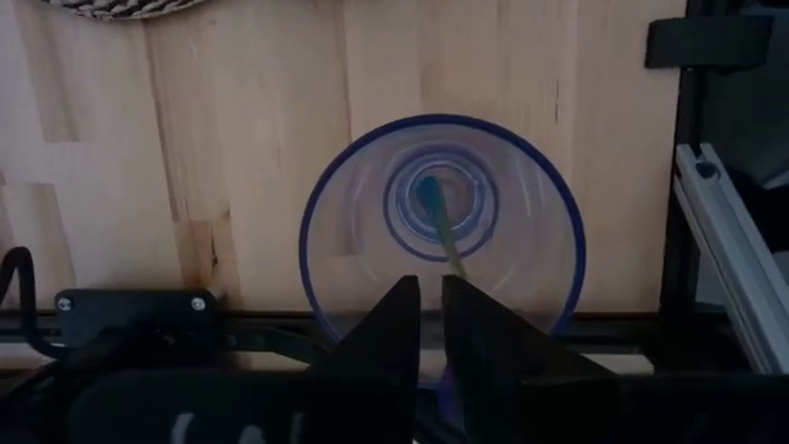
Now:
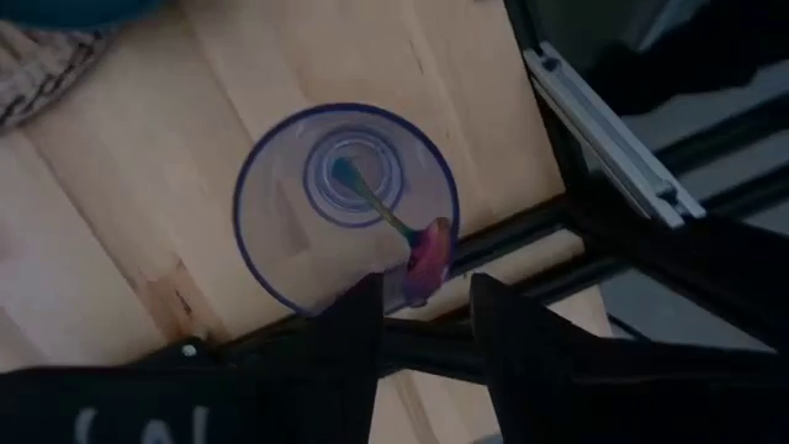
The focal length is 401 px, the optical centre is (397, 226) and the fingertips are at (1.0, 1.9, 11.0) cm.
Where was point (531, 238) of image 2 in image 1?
[593, 349]
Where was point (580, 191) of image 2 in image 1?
[675, 320]
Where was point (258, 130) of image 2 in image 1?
[363, 119]
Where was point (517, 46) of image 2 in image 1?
[673, 135]
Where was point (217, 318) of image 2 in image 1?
[238, 284]
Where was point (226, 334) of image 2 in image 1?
[239, 304]
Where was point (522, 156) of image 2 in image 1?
[624, 257]
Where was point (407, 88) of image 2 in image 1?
[532, 131]
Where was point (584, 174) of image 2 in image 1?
[689, 303]
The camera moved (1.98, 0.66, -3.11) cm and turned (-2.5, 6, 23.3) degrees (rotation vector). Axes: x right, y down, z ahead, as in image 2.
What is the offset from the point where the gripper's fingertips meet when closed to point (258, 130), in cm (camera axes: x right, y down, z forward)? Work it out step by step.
In image 1: (363, 119)
Lens distortion: small, but the point shifts too little to triangulate reliably
Estimated depth ≈ 28.0 cm
Right of the camera = (x − centre x) × depth / focal length = (258 − 397) × 28.0 / 401 = -9.7 cm
Down from the camera = (y − centre y) × depth / focal length = (130 − 226) × 28.0 / 401 = -6.7 cm
Offset = (right, down, depth) − fingertips = (-9.7, -6.7, 28.0) − (1.0, 1.9, 11.0) = (-10.7, -8.6, 17.0) cm
Between the fingers? no
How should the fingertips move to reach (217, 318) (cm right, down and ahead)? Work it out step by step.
In image 1: (238, 284)
Lens distortion: small
With the camera's turn undone = (238, 284) rotated by (2.5, -6, -23.3) degrees = (224, 338)
Disparity in y = 338 − 318 = 20 px
Pixels from centre = 338 − 226 = 112 px
Depth = (focal length × move down − pixels from centre × move ahead) / disparity = (401 × 0.66 − 112 × (-3.11)) / 20 = (264.66 − (-348.32)) / 20 = 612.98 / 20 = 30.6 cm
Right of the camera = (x − centre x) × depth / focal length = (217 − 397) × 30.6 / 401 = -13.7 cm
Down from the camera = (y − centre y) × depth / focal length = (318 − 226) × 30.6 / 401 = 7.0 cm
Offset = (right, down, depth) − fingertips = (-13.7, 7.0, 30.6) − (1.0, 1.9, 11.0) = (-14.7, 5.1, 19.6) cm
Between the fingers? no
